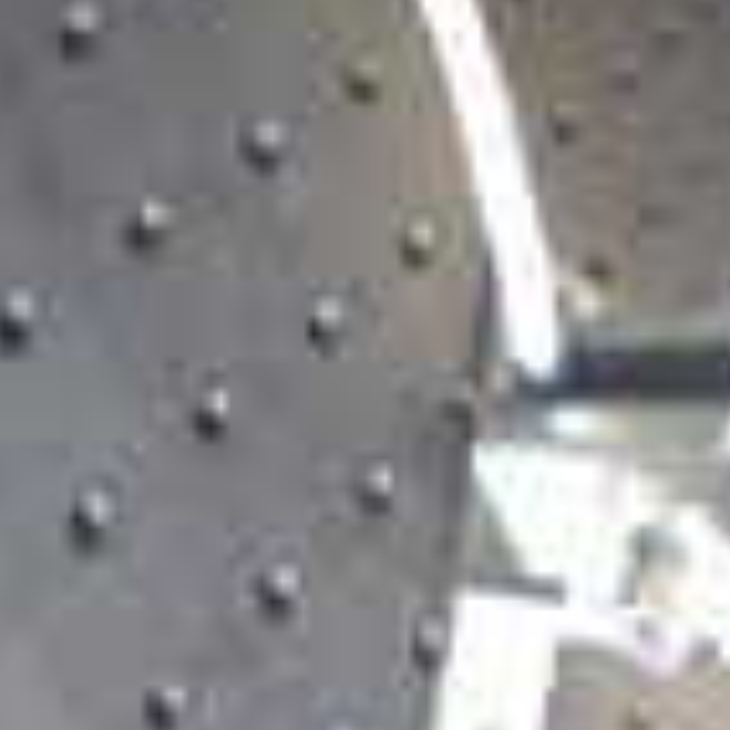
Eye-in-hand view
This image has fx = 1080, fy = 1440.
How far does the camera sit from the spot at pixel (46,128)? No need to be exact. About 15 cm
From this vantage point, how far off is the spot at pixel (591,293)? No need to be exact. About 22 cm
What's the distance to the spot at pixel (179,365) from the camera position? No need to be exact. About 16 cm
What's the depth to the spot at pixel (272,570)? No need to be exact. About 17 cm
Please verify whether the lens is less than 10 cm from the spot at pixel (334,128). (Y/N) N
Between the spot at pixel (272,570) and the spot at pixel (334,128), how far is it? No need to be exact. About 6 cm
